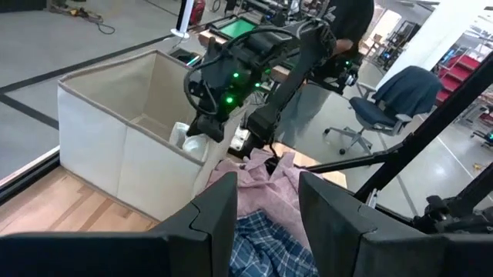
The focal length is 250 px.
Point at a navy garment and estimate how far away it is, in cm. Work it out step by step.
Position in the image: (408, 92)
Opposite edges: (395, 113), (423, 69)
Span in the image = √((423 − 395)² + (113 − 69)²) = 52 px
Actual span ≈ 56.6 cm
Distance = focal length × actual span ÷ span in the image = 250 × 56.6 ÷ 52 = 272.1 cm
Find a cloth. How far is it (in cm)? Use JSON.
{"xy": [267, 255], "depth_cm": 47.2}
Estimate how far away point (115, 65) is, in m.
0.530
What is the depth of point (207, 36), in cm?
166.6
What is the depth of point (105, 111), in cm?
41.2
